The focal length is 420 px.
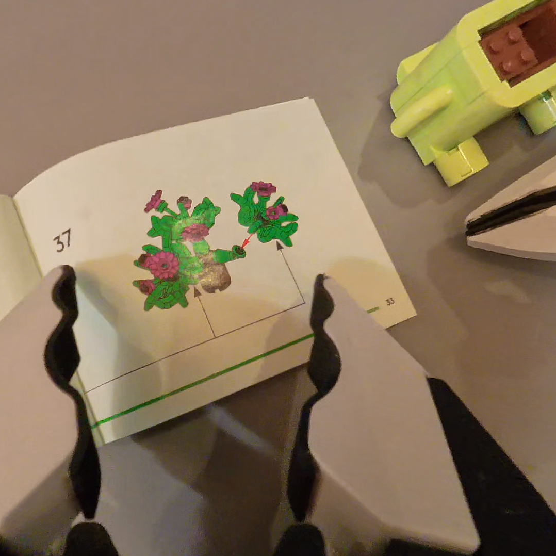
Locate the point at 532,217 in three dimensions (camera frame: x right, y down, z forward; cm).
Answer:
(8.1, -1.9, 16.0)

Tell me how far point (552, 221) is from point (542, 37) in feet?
0.238

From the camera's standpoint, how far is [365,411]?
0.083 m

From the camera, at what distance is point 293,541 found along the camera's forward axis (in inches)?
2.27

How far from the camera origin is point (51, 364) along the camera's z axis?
0.272 feet

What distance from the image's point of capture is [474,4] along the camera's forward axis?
0.742 feet

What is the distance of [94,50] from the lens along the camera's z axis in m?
0.177

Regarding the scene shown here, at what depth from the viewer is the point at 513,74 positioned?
0.165 m

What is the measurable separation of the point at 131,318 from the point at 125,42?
12.2 centimetres

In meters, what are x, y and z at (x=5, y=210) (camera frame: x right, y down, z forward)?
(-0.109, -0.027, 0.150)

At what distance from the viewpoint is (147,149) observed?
17.1 cm

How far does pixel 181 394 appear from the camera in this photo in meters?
0.150

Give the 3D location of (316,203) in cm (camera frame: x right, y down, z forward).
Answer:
(1.3, -3.0, 18.3)

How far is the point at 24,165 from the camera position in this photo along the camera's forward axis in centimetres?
15.7
